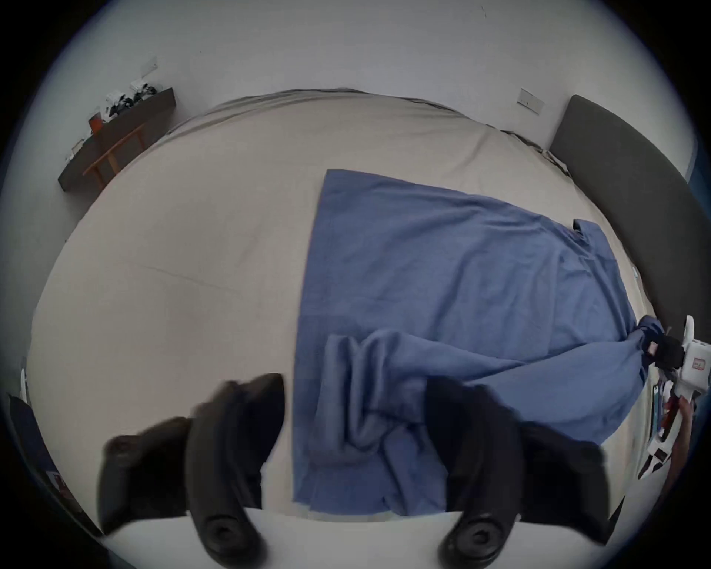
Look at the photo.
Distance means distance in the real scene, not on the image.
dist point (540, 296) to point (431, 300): 0.13 m
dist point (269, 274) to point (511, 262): 0.24 m
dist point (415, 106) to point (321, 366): 0.96 m
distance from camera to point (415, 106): 0.63 m
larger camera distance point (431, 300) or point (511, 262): point (511, 262)
